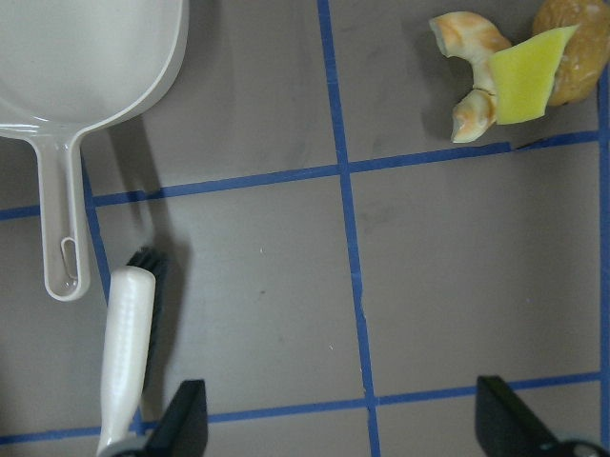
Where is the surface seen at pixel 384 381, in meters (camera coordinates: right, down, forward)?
(0.079, 0.153, 0.446)

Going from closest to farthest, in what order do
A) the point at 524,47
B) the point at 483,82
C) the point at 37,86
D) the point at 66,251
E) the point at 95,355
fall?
1. the point at 524,47
2. the point at 66,251
3. the point at 483,82
4. the point at 37,86
5. the point at 95,355

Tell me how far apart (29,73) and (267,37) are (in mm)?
218

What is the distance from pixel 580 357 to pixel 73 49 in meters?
0.56

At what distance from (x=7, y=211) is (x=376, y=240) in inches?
13.99

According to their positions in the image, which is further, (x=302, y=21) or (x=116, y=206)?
(x=116, y=206)

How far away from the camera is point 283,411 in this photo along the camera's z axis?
45.4 centimetres

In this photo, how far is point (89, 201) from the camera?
42.1cm

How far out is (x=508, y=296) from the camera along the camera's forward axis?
0.43 meters

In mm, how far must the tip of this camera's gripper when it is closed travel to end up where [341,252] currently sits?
266

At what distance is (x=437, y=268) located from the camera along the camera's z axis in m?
0.42

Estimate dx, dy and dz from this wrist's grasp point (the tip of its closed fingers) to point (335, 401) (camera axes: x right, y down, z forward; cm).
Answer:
(1.7, 11.7, 29.1)

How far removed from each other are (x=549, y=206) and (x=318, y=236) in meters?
0.22

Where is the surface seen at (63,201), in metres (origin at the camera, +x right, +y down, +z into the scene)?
(-0.193, -0.023, 0.351)

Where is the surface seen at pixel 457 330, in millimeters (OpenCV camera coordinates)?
(149, 99, 435)

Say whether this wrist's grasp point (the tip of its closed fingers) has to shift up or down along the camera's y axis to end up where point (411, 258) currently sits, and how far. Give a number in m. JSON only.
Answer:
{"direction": "up", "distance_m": 0.031}

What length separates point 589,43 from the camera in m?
0.34

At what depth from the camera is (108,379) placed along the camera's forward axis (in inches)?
15.32

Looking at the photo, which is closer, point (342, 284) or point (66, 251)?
point (66, 251)

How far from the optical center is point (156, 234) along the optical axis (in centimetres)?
42.5

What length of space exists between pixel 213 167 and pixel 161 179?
5.0 centimetres

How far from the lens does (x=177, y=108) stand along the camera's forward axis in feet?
1.32

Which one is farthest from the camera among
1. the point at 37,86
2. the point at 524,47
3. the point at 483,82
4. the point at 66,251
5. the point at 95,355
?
the point at 95,355

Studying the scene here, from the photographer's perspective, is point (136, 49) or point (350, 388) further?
point (350, 388)

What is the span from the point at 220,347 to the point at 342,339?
12.2cm

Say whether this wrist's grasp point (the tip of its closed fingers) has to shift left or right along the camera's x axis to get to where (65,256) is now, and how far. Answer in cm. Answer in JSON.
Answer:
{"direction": "left", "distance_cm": 20.3}

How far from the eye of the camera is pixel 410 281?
0.43m
